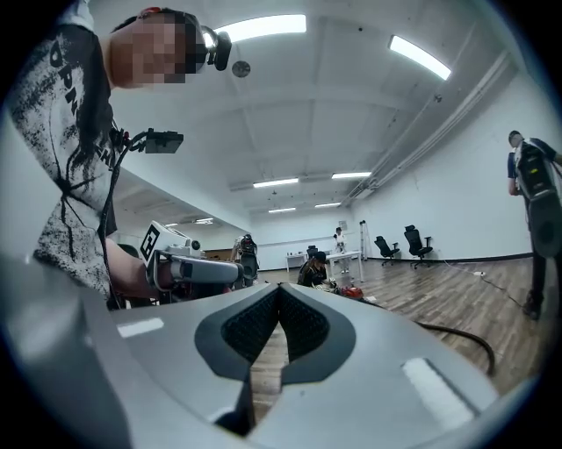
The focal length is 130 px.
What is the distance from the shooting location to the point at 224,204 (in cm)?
422.0

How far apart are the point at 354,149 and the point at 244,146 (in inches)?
120.94

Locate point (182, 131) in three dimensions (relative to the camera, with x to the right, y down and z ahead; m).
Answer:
(-2.115, -1.940, 2.178)

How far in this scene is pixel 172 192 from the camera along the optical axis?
2.017 meters

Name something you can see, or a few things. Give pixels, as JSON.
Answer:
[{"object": "hose", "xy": [457, 331]}]

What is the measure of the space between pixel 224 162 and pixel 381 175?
493.1cm

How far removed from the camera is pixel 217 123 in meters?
2.338

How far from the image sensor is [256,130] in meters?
2.693

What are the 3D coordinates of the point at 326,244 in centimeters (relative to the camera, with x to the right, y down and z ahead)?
(202.3, 99.4, 569.8)

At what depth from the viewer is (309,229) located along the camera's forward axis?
5908 millimetres

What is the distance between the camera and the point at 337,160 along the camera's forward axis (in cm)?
380.7

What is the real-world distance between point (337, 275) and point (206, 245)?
19.138ft

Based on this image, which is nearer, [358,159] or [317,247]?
[358,159]

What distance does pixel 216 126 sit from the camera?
241.6 centimetres

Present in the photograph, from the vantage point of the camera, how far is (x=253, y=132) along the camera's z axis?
9.017ft

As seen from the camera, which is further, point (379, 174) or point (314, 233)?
point (314, 233)

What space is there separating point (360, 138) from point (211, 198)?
14.414 feet

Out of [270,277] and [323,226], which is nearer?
[270,277]
